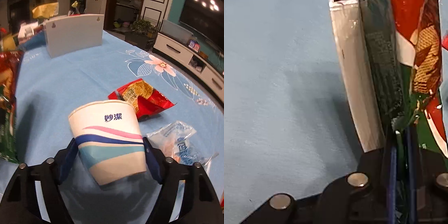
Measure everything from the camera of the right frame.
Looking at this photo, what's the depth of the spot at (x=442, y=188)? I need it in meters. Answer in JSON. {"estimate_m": 0.074}
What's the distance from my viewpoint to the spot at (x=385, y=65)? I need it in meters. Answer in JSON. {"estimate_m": 0.098}
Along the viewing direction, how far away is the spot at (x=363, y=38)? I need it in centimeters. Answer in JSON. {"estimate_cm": 10.7}
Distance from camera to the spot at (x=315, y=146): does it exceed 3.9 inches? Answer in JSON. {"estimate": true}
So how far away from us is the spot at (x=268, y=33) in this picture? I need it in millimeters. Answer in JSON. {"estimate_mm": 200}
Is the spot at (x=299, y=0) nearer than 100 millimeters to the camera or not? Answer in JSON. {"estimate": false}
